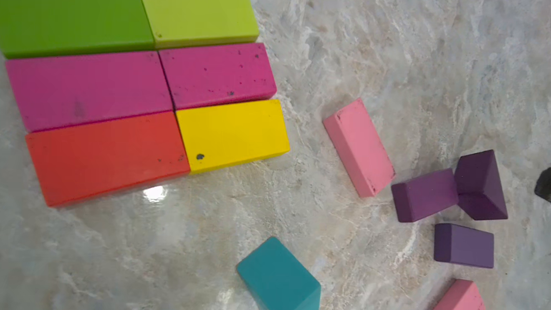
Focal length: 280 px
Which one is more distant from the lens: the flat rectangle or the small purple block? Return JSON. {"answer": "small purple block"}
What is the distance between the camera and the teal wedge? Use cm. Return JSON. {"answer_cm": 15.2}
Would you say the small purple block is wider than 7.1 cm? Return JSON. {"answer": false}
Distance, the flat rectangle @ (x=148, y=85) to the small purple block @ (x=462, y=245)? Use cm. Return JSON. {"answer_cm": 24.9}
